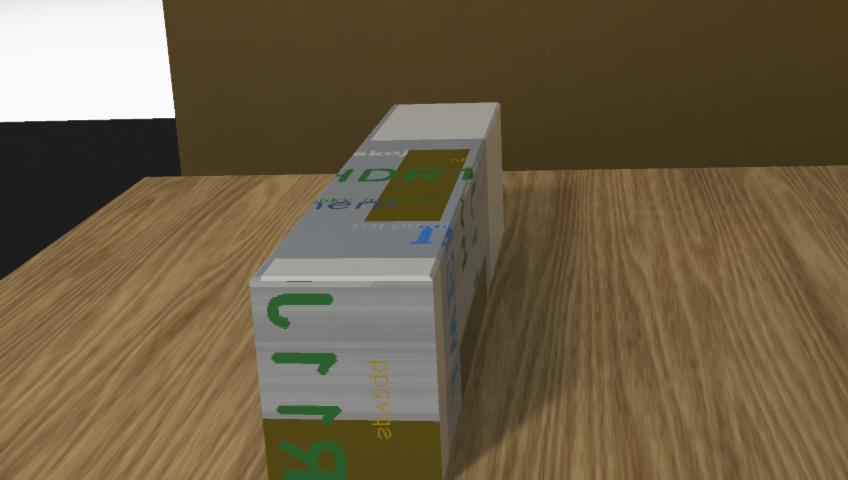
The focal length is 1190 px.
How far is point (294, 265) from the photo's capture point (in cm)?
24.7

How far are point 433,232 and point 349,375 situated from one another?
40 mm

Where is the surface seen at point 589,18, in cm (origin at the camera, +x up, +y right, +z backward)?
(10.5, 7.8, -56.5)

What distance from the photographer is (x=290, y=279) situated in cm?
24.1

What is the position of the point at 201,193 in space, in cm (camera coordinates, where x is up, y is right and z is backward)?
(1.9, -9.3, -49.8)

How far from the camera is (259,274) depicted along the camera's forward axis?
0.797ft

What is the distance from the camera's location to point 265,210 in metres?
0.468

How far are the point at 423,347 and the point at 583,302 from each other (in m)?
0.121

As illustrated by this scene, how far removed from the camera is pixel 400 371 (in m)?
0.243

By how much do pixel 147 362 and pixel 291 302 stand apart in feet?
0.320

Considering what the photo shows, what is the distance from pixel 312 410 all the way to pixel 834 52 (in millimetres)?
394

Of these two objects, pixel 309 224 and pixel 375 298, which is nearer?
pixel 375 298

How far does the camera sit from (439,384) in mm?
246

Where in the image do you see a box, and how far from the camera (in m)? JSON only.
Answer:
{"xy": [382, 301], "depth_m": 0.239}

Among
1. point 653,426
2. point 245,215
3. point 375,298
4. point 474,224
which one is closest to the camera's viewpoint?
point 375,298

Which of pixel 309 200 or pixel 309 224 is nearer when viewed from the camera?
pixel 309 224

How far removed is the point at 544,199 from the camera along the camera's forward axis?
18.24 inches

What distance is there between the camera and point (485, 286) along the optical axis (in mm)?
350
